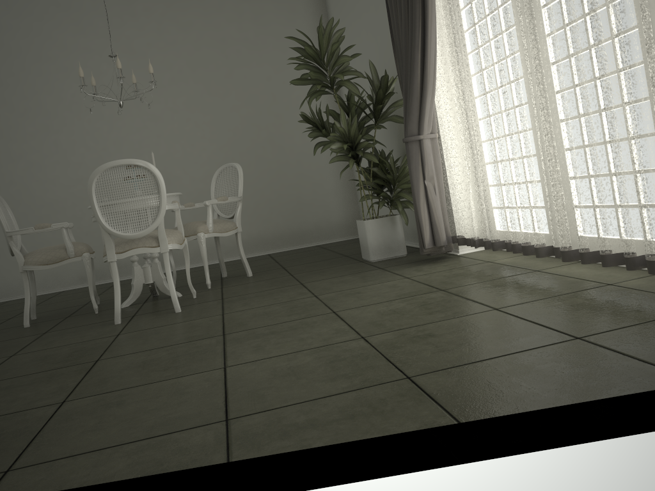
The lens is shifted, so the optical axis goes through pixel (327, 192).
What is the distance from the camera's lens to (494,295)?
279 cm

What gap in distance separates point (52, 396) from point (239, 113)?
5145mm

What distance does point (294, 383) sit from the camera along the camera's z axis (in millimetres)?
1947

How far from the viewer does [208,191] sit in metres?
6.98

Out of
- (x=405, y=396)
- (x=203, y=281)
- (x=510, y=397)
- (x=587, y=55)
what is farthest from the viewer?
(x=203, y=281)

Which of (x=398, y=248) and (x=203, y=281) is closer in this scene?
(x=398, y=248)

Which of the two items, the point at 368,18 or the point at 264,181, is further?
the point at 264,181

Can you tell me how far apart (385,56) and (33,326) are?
12.3 feet

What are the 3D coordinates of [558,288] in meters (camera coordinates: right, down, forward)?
(1.11, 0.46, 2.72)

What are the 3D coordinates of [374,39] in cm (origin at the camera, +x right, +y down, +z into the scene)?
(47, -152, 560)

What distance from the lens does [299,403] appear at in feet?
5.73

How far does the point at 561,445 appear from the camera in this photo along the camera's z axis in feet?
4.72

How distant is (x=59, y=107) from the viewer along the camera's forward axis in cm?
668

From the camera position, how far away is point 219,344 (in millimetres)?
2698

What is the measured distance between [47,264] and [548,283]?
11.5 ft

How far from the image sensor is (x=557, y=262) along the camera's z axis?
338 centimetres

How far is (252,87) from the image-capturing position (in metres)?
7.12

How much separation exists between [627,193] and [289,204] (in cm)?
508

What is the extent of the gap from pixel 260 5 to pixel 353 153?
3448mm

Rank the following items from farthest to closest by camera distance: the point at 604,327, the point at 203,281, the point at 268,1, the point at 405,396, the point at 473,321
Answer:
the point at 268,1 → the point at 203,281 → the point at 473,321 → the point at 604,327 → the point at 405,396

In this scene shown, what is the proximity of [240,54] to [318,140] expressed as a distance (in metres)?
1.45

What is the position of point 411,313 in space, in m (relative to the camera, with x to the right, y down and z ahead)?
(0.40, 0.58, 2.69)

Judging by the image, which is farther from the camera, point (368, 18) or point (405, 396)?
point (368, 18)
